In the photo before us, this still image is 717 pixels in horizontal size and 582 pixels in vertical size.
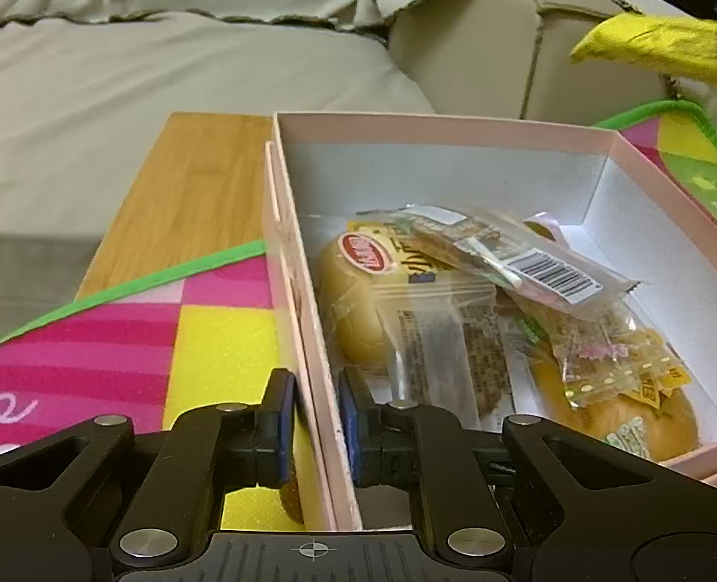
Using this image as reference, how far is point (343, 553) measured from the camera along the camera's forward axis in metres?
0.06

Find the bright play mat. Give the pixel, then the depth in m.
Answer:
[132,344], 0.211 m

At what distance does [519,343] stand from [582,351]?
0.081ft

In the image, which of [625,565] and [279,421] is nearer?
[625,565]

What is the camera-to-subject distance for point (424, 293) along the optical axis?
211 mm

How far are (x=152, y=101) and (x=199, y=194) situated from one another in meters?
0.31

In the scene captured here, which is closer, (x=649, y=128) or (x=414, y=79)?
(x=649, y=128)

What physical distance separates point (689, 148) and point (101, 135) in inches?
23.00

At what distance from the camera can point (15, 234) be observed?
1.362 feet

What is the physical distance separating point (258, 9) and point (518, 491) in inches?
37.92

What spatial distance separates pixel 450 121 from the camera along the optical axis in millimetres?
261

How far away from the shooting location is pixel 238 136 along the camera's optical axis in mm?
390

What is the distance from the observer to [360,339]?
0.655 feet

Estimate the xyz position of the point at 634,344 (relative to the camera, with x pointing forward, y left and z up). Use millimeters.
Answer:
(198, -109, -23)

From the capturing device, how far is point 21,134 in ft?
1.58

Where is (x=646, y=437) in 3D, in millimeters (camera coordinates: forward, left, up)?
(181, -107, -55)

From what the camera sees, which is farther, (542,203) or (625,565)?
(542,203)

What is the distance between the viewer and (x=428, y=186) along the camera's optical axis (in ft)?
0.90

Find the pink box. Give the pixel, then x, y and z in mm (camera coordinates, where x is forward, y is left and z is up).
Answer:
(704, 233), at (224, -164, 23)
